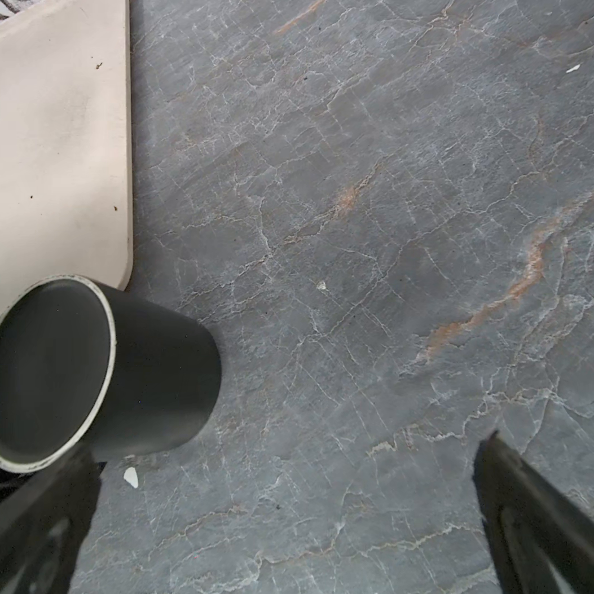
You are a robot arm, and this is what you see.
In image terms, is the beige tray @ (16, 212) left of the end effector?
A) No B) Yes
B

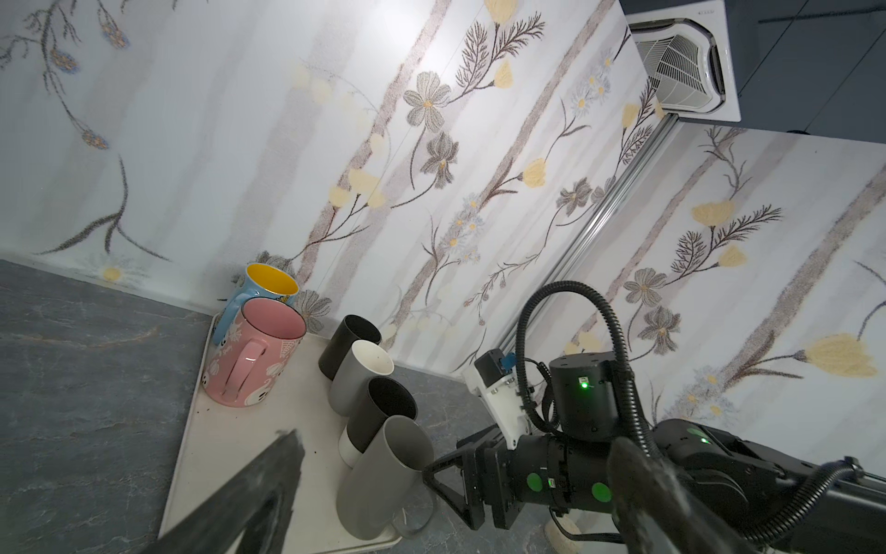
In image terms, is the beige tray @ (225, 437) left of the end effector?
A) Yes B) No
A

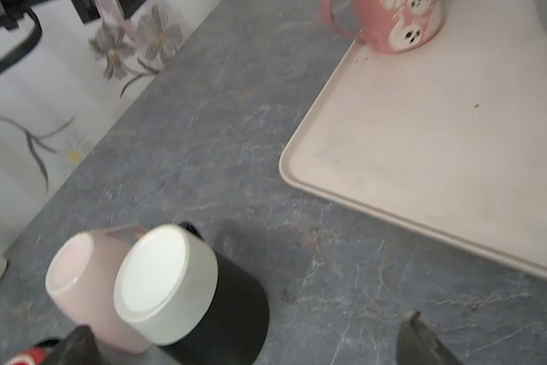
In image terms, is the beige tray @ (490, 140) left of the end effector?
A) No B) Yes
A

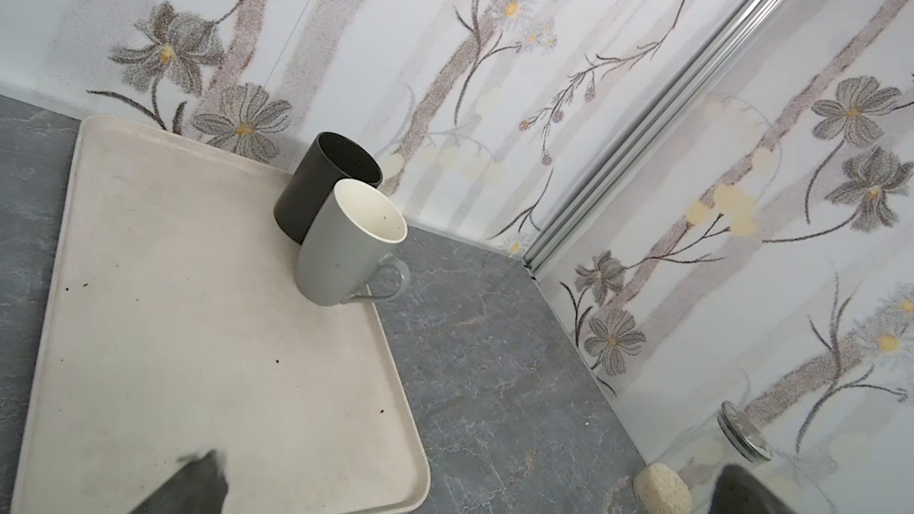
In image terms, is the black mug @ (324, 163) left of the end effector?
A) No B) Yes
B

